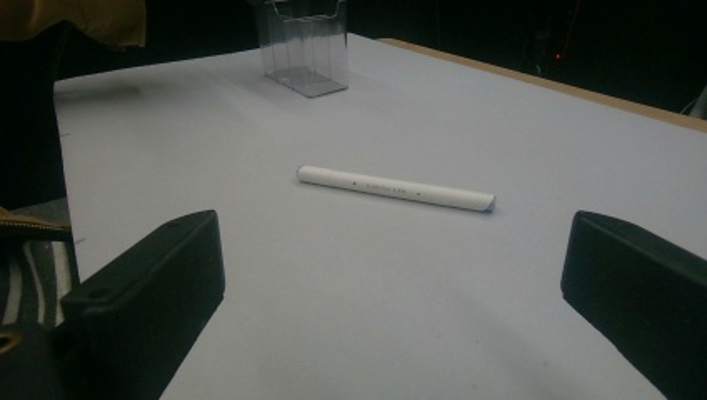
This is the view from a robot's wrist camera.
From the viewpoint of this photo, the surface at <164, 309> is 6.7 centimetres away.
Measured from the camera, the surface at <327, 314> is 18.5 centimetres away.
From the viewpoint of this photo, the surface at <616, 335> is 7.5 centimetres away.
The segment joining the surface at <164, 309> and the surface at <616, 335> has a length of 9.1 centimetres.
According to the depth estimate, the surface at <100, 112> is 40.2 centimetres from the camera.
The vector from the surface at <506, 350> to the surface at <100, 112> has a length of 45.6 centimetres.
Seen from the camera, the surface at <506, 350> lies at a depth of 16.8 centimetres.
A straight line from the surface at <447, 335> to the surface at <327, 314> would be 6.0 centimetres long.
